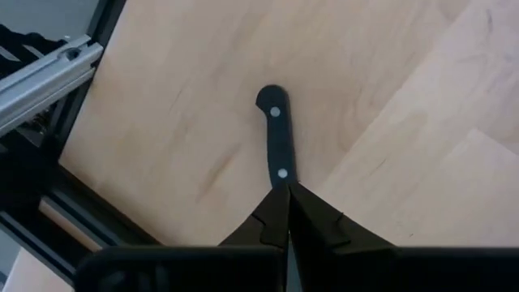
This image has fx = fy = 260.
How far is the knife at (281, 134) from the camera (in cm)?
16.6
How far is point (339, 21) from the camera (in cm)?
15.5
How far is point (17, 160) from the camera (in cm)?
19.8
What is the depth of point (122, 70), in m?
0.19
